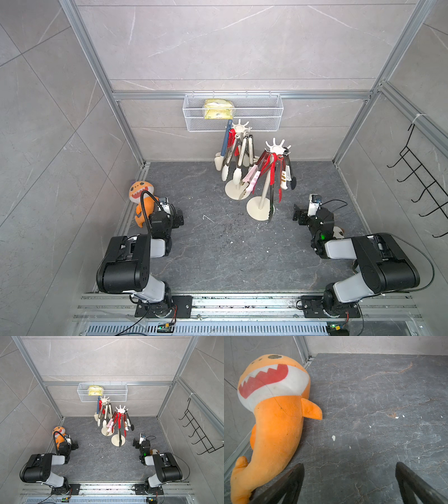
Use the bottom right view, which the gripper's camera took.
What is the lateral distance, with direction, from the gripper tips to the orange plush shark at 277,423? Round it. Probably 4in left.
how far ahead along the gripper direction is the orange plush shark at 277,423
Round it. About 2in along the axis.
